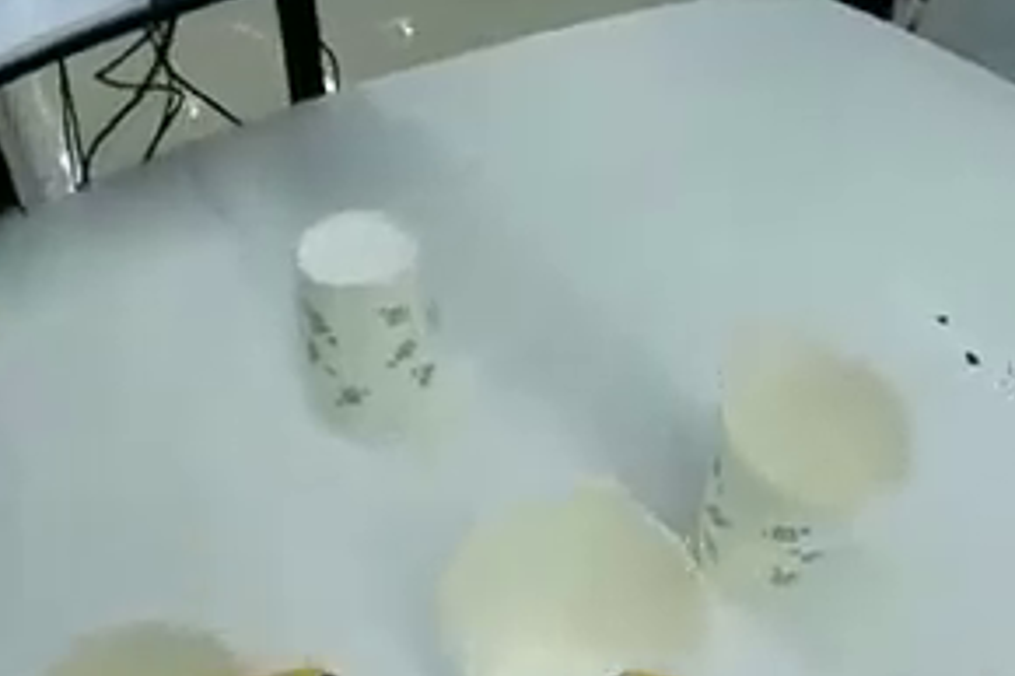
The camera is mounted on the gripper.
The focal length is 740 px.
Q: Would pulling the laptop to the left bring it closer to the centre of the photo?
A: No
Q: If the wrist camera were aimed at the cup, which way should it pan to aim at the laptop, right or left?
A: Left
